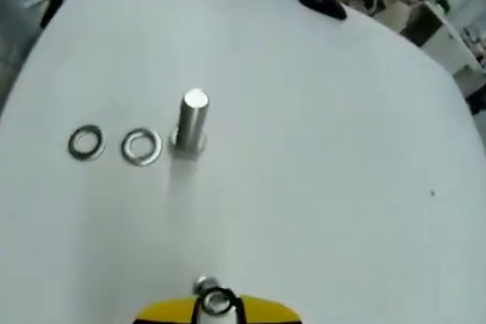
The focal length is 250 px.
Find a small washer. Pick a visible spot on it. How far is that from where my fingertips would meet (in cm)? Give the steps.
Where the fingertips would meet: pixel (218, 302), depth ~ 12.5 cm
Small washer: pixel (138, 133), depth ~ 21.0 cm
Forward = object depth - fingertip depth = 21.0 - 12.5 = 8.5 cm
Right of the fingertips ~ -6.9 cm
Down from the fingertips ~ -11.2 cm
Distance = sqrt(forward**2 + right**2 + down**2) = sqrt(8.5**2 + (-6.9)**2 + (-11.2)**2) = 15.7 cm
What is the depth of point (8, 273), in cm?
15.1
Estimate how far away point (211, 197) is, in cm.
20.4
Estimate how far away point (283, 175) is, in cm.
22.3
